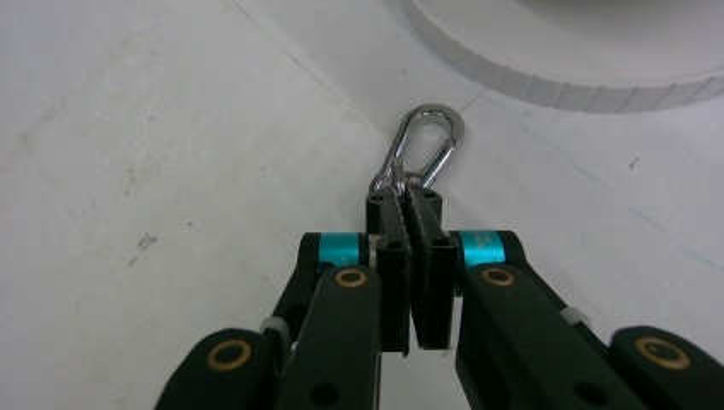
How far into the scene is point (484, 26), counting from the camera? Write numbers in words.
Thirteen centimetres
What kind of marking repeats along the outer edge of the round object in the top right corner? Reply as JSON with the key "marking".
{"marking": "evenly spaced short lines or grooves"}
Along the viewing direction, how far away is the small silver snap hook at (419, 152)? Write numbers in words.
Fourteen centimetres
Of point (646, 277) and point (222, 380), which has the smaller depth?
Point (222, 380)
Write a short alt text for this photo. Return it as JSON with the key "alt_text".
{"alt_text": "A black robotic gripper holding a shiny metal carabiner above a scuffed white surface"}
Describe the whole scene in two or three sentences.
A black two-fingered gripper with teal accents reaches in from the bottom and pinches a silver snap hook between its tips. Beneath it is a whitish surface with scuffs and faint lines. Part of a round, pale object with a ridged edge shows in the upper right corner.
